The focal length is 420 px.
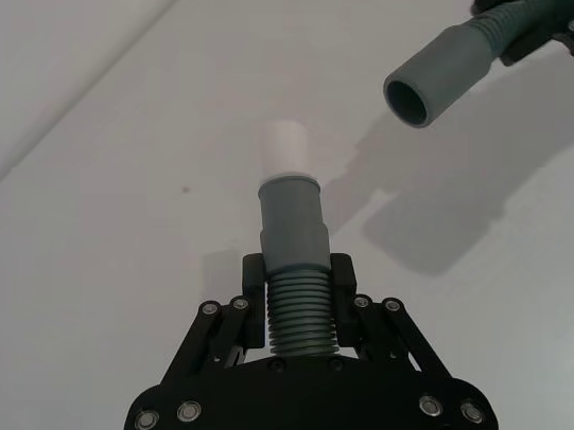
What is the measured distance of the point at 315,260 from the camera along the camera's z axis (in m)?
0.167

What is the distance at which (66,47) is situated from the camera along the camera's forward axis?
0.388 m

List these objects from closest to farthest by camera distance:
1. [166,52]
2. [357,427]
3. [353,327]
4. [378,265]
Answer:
[357,427] < [353,327] < [378,265] < [166,52]

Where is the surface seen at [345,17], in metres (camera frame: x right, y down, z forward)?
(0.064, -0.216, 0.456)

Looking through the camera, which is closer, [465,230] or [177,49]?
[465,230]

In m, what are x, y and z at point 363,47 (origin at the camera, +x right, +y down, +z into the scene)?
(0.077, -0.170, 0.423)

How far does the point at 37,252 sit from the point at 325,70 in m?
0.301

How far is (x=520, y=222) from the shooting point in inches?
11.68

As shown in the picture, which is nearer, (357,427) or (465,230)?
(357,427)

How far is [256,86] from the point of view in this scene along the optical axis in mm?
407

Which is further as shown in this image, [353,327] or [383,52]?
[383,52]

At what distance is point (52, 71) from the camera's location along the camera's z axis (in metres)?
0.381

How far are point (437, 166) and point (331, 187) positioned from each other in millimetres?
86

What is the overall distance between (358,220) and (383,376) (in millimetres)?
199

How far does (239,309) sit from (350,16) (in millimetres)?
405

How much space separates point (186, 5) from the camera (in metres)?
0.496

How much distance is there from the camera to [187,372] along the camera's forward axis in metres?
0.126

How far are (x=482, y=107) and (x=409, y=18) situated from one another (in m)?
0.147

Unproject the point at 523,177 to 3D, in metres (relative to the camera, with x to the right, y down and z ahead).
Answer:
(0.178, -0.028, 0.314)

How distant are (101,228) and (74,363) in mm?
106

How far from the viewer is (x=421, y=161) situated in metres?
0.336

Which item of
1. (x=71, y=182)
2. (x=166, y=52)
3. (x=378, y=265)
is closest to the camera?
(x=378, y=265)

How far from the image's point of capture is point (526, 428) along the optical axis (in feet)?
0.772
